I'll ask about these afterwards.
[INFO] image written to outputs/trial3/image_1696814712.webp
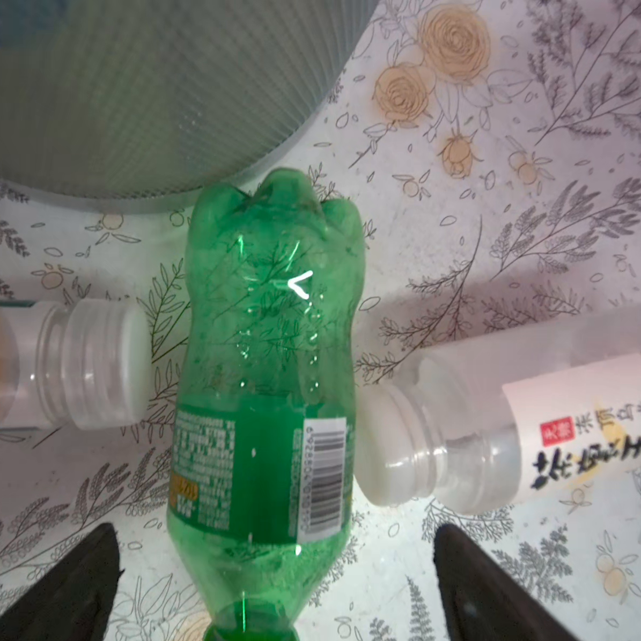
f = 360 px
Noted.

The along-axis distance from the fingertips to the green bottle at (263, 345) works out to 3.0 cm.
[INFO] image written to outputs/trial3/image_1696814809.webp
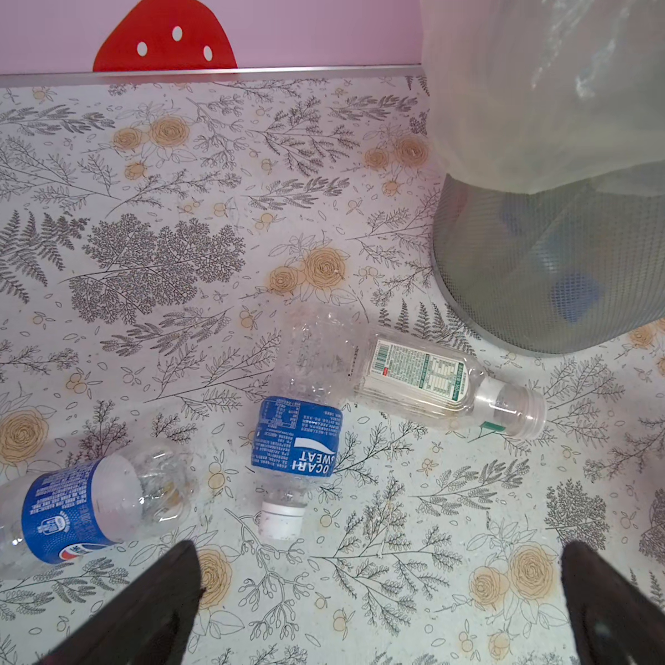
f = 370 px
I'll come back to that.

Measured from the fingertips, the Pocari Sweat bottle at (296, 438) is 17.5 cm away.
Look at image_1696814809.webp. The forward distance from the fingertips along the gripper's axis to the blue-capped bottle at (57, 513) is 11.0 cm.
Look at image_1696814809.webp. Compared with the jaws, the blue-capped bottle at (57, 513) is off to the left.
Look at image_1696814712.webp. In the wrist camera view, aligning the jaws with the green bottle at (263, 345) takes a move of 0.4 cm left and 4.0 cm up.
